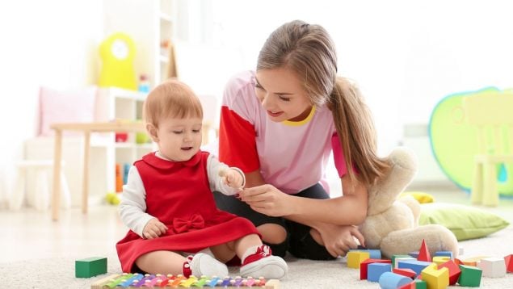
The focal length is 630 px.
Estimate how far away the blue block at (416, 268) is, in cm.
117.3
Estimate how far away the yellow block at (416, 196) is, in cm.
232.0
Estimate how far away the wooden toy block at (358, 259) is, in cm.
139.1
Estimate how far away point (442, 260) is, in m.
1.25
